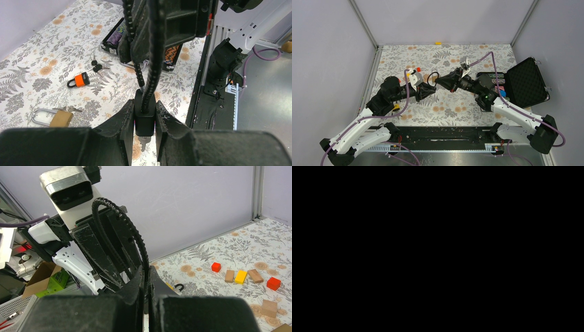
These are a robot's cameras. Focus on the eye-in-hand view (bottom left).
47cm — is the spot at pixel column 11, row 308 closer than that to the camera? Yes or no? No
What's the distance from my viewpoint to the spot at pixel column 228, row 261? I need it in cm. It's 58.9cm away.
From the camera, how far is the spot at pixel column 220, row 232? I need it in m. 0.823m.
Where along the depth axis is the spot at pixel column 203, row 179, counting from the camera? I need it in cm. About 66.8cm from the camera.
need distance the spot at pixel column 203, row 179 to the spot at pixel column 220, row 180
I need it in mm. They're about 84mm apart.
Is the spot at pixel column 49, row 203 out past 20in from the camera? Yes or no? Yes
